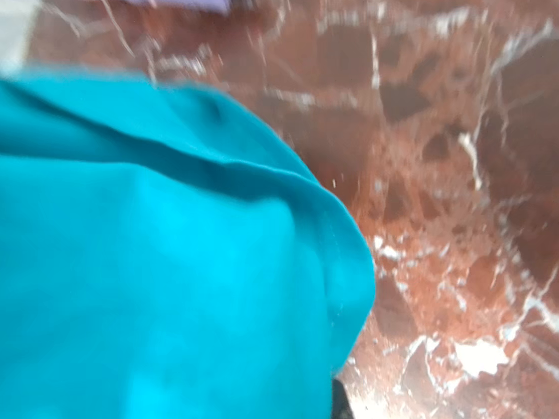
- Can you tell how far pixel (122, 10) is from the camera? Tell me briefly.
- 0.337 metres, roughly.
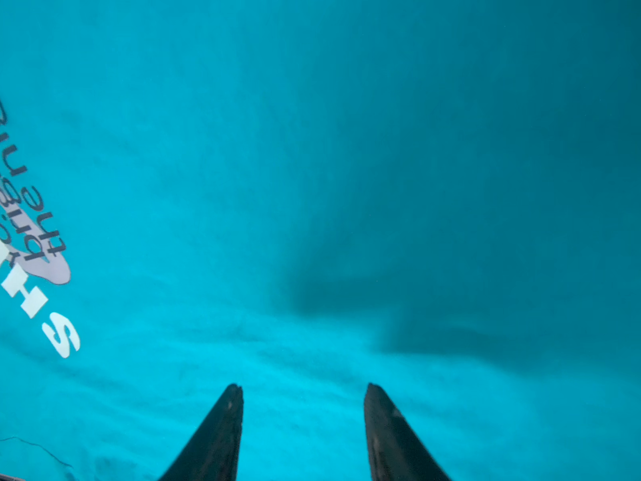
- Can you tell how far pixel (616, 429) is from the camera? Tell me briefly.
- 0.103 metres, roughly.
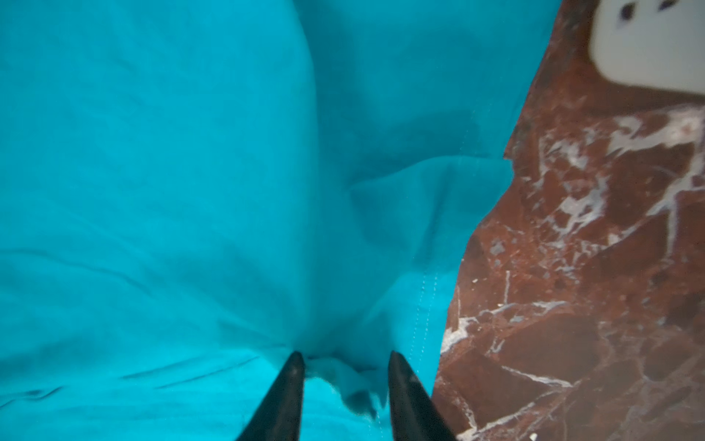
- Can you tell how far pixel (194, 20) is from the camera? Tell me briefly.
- 0.086 metres, roughly.
